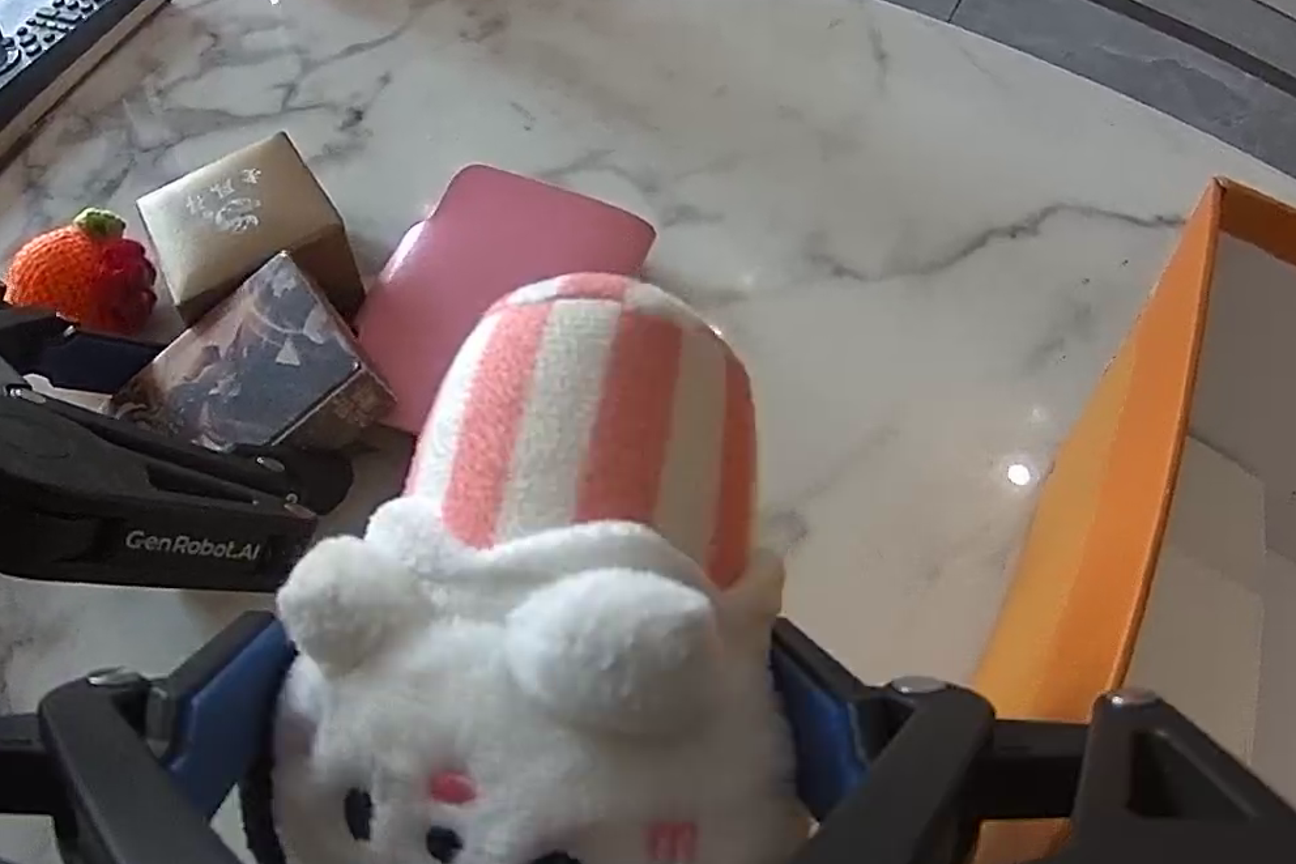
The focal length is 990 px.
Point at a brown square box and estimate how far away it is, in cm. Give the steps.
Location: (212, 225)
Edge pixels: (164, 285), (337, 214)
Apparent size = √((337 - 164)² + (285 - 214)²) = 187 px
True size ≈ 5.7 cm
Depth = focal length · true size / apparent size = 990 · 5.7 / 187 = 30.2 cm
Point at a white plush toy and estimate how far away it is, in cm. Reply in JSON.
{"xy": [532, 673], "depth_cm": 9.0}
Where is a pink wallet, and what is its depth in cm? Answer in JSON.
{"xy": [503, 230], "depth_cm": 30.6}
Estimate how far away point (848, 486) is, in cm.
27.0
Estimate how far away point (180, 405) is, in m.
0.267
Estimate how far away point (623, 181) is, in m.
0.347
